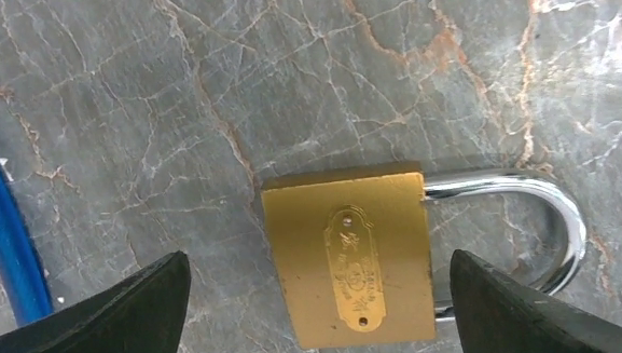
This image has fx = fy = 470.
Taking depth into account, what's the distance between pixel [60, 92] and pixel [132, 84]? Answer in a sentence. The segment joining pixel [60, 92] and pixel [132, 84] has a length of 2.4 centimetres.
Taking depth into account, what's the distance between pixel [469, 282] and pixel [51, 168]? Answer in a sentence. The segment joining pixel [469, 282] and pixel [51, 168] has a length of 14.3 centimetres.
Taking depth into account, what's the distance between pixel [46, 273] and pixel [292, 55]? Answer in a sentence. The segment joining pixel [46, 273] and pixel [292, 55] has a length of 13.1 centimetres.
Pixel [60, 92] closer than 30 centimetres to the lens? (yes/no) Yes
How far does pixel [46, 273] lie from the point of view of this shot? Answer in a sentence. The depth of pixel [46, 273] is 18.4 centimetres.
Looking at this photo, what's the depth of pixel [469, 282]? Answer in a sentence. The z-distance from the camera to pixel [469, 282] is 12.5 centimetres.
